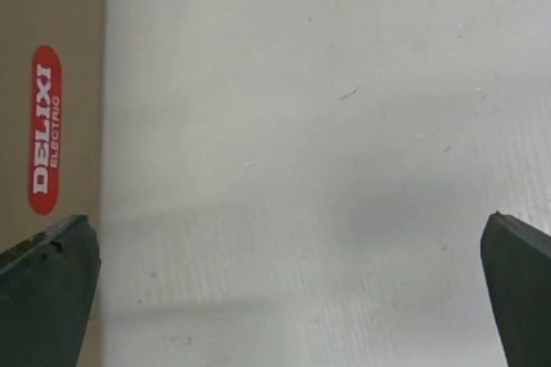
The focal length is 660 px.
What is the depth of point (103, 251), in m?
0.366
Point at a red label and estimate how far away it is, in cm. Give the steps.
Position in the image: (45, 106)
Endpoints: (43, 214), (47, 46)
Size in the image = sqrt((47 - 43)^2 + (214 - 46)^2) = 168 px
Physical size ≈ 7.9 cm
Depth = focal length * physical size / size in the image = 660 * 7.9 / 168 = 31.0 cm
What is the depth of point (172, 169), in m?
0.363
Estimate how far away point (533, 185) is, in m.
0.324
